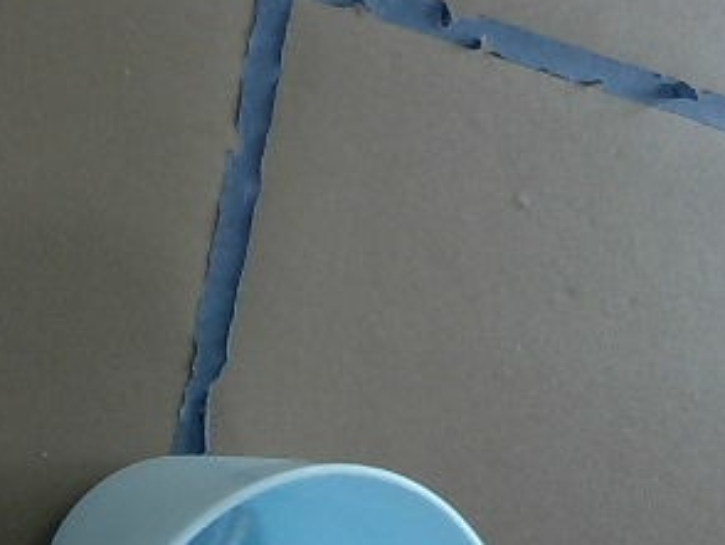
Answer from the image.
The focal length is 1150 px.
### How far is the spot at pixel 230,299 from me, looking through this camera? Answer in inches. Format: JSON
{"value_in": 10.6}

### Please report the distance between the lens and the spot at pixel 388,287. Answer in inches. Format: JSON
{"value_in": 11.4}

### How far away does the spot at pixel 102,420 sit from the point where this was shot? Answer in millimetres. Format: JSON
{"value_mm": 254}

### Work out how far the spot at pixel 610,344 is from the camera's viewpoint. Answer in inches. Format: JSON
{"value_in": 12.7}

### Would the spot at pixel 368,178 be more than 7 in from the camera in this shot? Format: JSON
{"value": true}

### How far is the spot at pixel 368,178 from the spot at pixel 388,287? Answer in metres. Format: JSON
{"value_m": 0.028}

